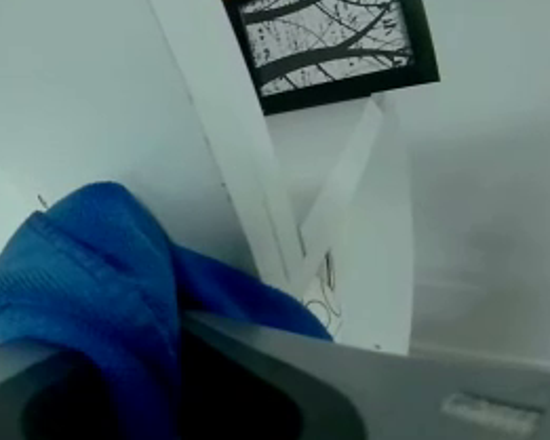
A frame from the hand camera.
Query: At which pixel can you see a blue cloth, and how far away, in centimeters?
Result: (91, 283), 8.0 cm
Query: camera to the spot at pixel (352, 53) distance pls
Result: ~23.1 cm.
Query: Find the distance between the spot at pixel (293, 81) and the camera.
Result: ~25.5 cm.
